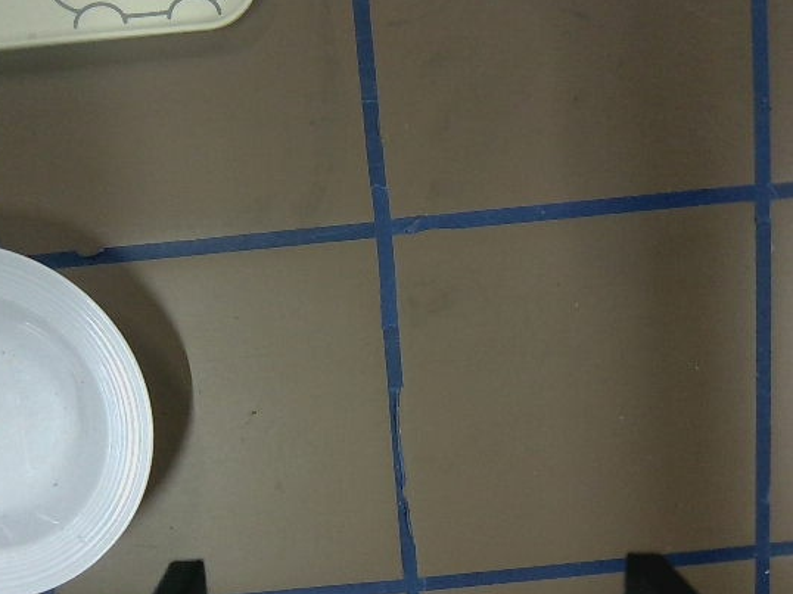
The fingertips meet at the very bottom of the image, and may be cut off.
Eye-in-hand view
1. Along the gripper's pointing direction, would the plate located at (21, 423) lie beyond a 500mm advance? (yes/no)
No
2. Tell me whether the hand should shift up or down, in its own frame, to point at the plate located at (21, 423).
Down
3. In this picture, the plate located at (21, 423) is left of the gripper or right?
Left
